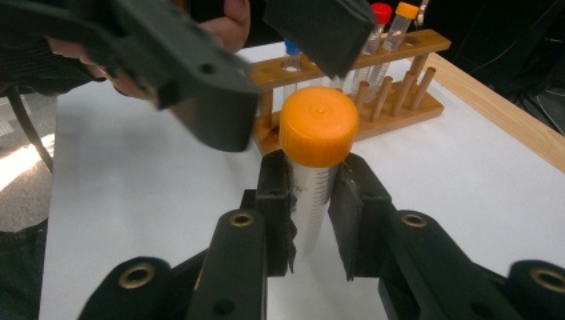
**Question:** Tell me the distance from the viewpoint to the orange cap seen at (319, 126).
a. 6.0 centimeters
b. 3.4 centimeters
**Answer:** a

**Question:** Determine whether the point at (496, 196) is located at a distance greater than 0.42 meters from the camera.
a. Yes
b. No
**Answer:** b

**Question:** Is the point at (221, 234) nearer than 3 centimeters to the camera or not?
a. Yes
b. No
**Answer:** b

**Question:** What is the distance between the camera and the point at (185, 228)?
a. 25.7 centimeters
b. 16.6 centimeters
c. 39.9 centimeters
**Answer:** a

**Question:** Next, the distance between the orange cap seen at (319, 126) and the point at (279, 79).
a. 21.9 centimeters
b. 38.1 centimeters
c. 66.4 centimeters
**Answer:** a

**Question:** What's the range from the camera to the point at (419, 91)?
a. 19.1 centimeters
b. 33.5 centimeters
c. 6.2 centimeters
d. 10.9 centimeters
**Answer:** b

